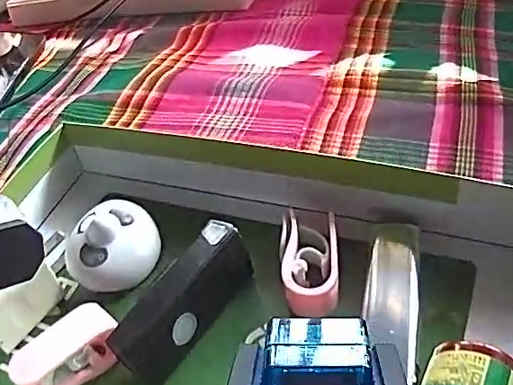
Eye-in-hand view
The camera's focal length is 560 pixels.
<question>In the camera view, does sliding the black block @ column 184, row 313 away from the pink clip mean moving it right or left?</question>
<answer>Left</answer>
<question>If the aim is to nudge the pink clip so it ends up further from the black block @ column 184, row 313, should the gripper contact the pink clip on its right or left side from the camera's perspective?</question>
<answer>Left</answer>
